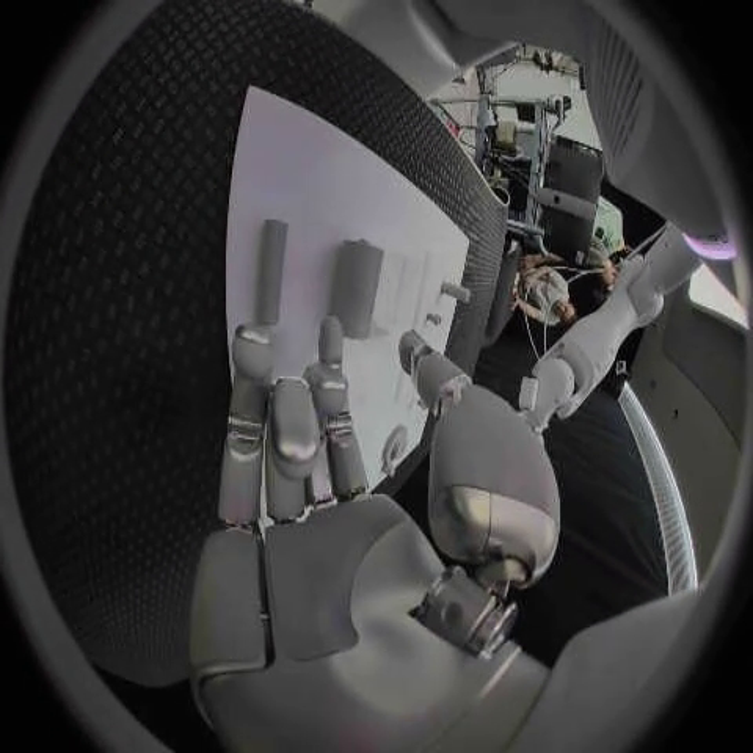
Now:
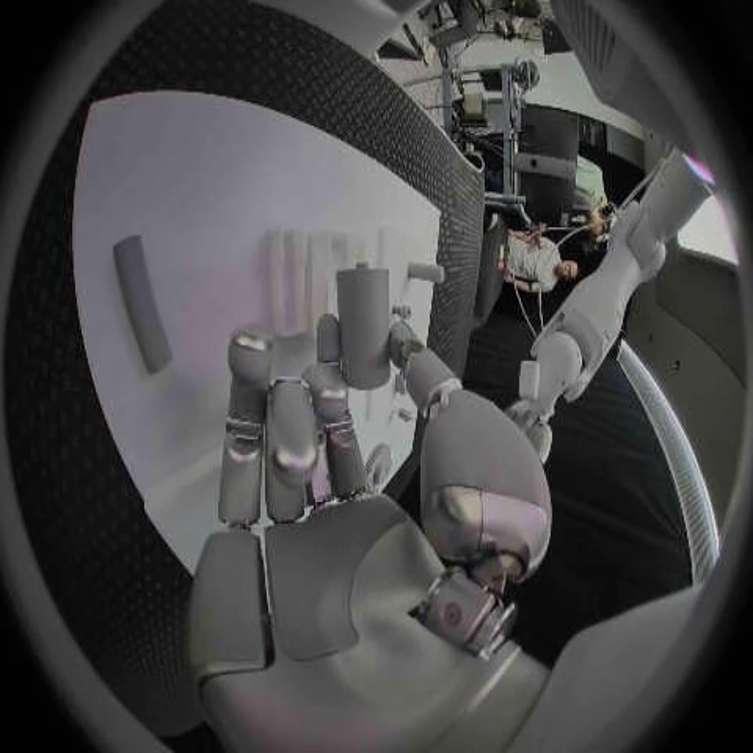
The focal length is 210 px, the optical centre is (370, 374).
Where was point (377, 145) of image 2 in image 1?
[431, 185]
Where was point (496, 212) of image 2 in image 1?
[516, 239]
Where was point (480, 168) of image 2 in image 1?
[506, 202]
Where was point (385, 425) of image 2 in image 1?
[405, 411]
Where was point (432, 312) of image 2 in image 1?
[452, 325]
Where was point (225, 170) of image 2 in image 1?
[340, 190]
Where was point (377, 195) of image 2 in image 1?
[427, 226]
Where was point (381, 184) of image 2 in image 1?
[431, 217]
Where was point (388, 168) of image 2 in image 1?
[436, 204]
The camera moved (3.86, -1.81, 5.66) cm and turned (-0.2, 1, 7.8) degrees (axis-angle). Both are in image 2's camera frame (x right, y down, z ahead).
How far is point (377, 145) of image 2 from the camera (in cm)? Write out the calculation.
Same point in image 1: (431, 185)
Lens distortion: too large to triangulate
Depth by eye ≈ 15.5 cm
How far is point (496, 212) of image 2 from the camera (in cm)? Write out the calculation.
Same point in image 1: (516, 239)
Lens distortion: too large to triangulate
Depth by eye ≈ 105.8 cm
